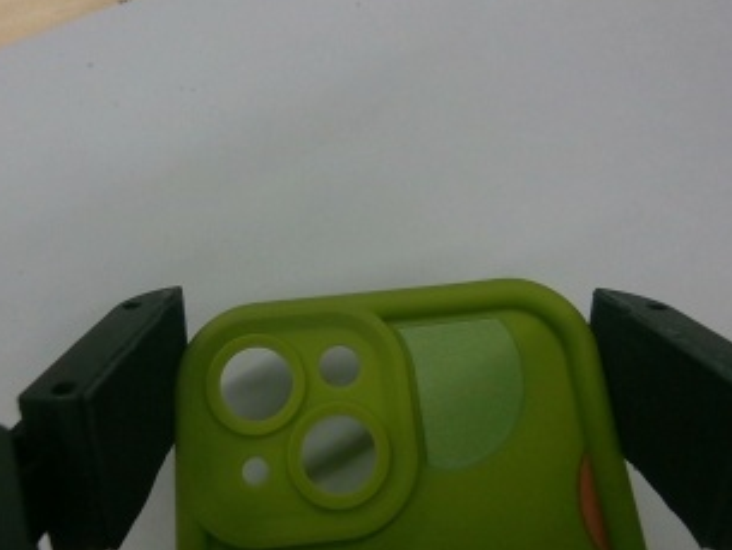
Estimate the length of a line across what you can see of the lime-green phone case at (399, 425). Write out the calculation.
Physical span: about 7.2 cm
Edges: (178, 425), (613, 425)
Span in the image = 613 - 178 = 435 px
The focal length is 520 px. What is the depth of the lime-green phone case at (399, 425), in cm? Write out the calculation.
Distance from the camera = focal length * physical span / span in the image = 520 * 7.2 / 435 = 8.6 cm
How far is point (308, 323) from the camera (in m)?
0.090
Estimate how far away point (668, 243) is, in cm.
14.1
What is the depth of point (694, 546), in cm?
9.1
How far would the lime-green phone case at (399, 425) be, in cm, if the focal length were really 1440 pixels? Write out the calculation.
Distance from the camera = focal length * physical span / span in the image = 1440 * 7.2 / 435 = 23.8 cm
